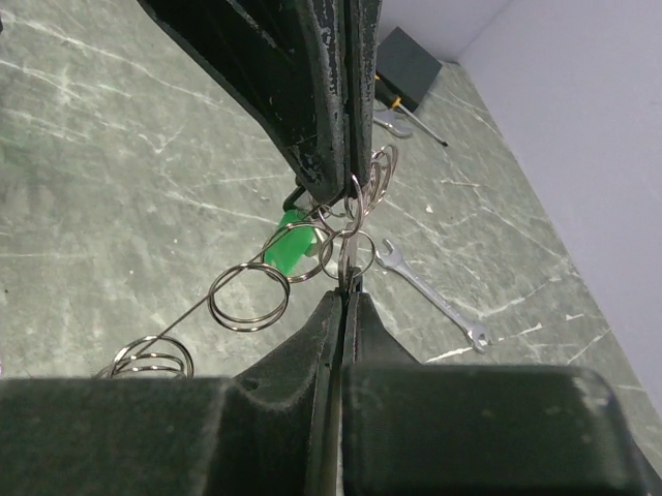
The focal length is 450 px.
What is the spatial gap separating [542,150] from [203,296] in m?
0.605

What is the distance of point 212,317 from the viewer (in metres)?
0.364

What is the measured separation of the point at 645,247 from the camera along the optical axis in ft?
1.943

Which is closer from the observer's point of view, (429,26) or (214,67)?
(214,67)

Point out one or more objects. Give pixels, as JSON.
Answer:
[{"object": "green tag", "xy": [291, 241]}]

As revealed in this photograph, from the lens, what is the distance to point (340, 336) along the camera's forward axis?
0.338ft

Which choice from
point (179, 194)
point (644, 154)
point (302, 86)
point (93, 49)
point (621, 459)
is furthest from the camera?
point (644, 154)

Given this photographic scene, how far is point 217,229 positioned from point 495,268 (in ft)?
1.182

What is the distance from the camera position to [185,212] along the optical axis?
1.314ft

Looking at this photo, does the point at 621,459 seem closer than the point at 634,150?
Yes

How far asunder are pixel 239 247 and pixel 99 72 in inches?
8.33

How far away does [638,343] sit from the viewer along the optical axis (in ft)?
1.987

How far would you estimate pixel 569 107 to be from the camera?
2.216 ft

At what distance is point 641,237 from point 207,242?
1.905 feet

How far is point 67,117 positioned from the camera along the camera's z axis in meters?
0.394

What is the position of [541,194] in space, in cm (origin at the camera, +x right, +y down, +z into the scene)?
(35.2, -8.9, 72.3)

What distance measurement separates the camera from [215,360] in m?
0.349

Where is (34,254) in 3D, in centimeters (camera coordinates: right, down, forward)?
(-20.6, 0.5, 32.9)
